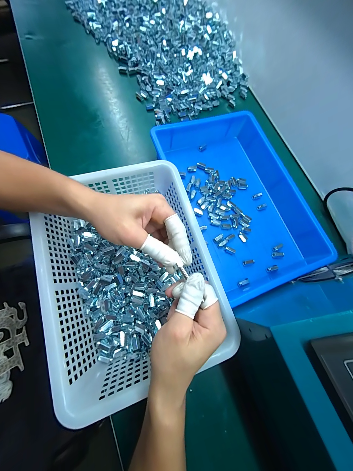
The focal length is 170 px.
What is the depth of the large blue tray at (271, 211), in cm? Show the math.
Edge pixels: (204, 118), (285, 283)
True span ≈ 39.5 cm
Span in pixels = √((285 − 204)² + (283 − 118)²) = 184 px
Depth = focal length × true span / span in pixels = 170 × 39.5 / 184 = 36.5 cm
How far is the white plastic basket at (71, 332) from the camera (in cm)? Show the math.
Edge pixels: (72, 177), (148, 376)
True span ≈ 35.2 cm
Span in pixels = √((148 − 72)² + (376 − 177)²) = 213 px
Depth = focal length × true span / span in pixels = 170 × 35.2 / 213 = 28.1 cm
